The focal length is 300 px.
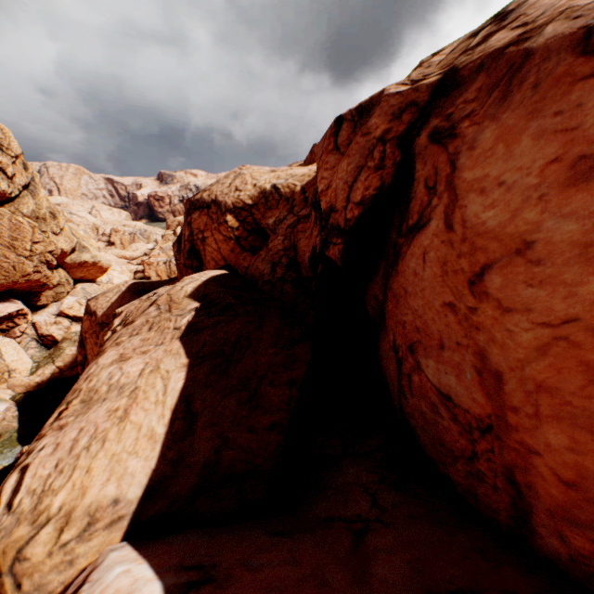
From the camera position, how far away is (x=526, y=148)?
5051 mm

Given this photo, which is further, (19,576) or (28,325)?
(28,325)

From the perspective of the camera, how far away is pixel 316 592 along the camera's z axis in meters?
4.78

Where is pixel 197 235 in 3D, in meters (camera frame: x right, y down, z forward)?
(-6.56, -4.06, 19.52)

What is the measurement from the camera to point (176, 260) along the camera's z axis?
2356cm

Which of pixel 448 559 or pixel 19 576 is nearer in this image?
pixel 448 559

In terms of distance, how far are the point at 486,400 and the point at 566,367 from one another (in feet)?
5.33

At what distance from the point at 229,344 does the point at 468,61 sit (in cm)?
1013

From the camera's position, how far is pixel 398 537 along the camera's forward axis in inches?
223

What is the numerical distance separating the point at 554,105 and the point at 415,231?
3.78 metres

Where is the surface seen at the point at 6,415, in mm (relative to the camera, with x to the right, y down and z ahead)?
(-28961, 11816, 29656)

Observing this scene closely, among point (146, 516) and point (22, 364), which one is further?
point (22, 364)

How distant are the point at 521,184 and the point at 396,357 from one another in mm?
5568

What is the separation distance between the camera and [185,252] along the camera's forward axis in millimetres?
20797

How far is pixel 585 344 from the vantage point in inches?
159

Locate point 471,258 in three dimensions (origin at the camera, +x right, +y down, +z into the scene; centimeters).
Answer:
(351, -78, 599)

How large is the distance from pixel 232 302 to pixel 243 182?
9.73 m

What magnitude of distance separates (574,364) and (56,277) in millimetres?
53237

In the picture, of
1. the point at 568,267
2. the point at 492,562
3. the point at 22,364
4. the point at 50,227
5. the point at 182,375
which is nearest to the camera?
the point at 568,267

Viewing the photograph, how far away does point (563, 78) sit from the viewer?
4.66 metres

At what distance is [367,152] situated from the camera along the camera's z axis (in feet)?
30.4

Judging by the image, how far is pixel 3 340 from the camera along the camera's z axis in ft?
116

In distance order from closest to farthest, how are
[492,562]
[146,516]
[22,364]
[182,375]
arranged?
[492,562], [146,516], [182,375], [22,364]
